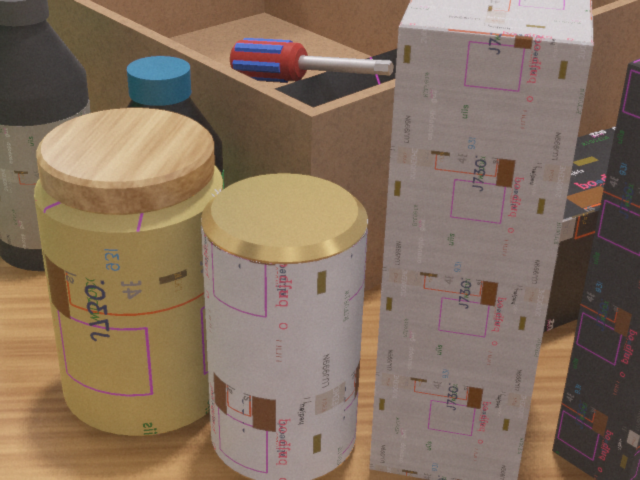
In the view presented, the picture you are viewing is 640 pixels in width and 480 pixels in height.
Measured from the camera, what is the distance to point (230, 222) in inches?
15.03

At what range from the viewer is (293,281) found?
1.218 feet

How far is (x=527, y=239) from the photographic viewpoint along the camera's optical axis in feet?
1.193

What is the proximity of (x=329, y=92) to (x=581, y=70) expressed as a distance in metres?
0.359

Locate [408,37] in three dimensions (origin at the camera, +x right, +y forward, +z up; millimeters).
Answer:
(30, 334, 68)

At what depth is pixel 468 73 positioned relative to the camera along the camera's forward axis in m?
0.336

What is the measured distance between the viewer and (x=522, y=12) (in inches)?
13.62

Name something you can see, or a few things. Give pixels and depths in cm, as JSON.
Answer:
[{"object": "jar", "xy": [128, 265], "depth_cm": 39.9}]

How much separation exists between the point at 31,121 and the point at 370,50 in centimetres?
40.0

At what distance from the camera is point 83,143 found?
412 mm

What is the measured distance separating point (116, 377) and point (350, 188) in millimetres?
158

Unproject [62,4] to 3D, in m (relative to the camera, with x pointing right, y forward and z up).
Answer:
(-0.160, 0.619, 0.147)

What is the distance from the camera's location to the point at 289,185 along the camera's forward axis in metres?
0.408

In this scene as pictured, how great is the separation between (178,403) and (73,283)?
76 millimetres

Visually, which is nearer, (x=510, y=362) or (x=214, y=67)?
(x=510, y=362)

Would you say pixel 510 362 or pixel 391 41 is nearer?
pixel 510 362

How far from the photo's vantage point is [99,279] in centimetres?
40.3

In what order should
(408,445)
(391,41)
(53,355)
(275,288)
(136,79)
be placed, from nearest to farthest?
(275,288)
(408,445)
(136,79)
(53,355)
(391,41)
